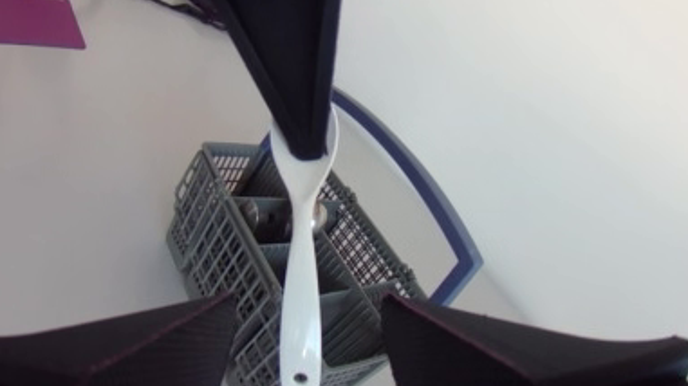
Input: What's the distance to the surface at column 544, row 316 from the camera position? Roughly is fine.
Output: I'd estimate 71 centimetres.
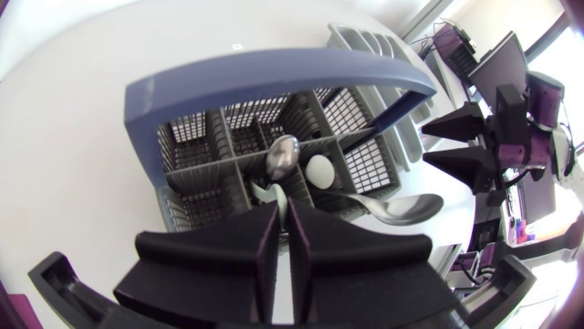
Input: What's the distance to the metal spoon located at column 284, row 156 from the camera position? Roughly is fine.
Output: I'd estimate 16 centimetres.
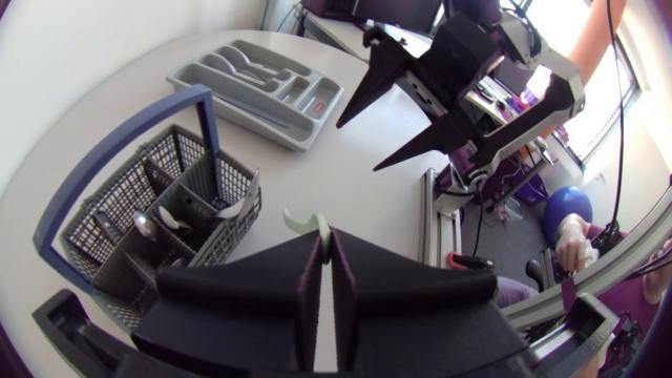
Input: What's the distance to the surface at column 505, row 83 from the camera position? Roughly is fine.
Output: I'd estimate 134 centimetres.
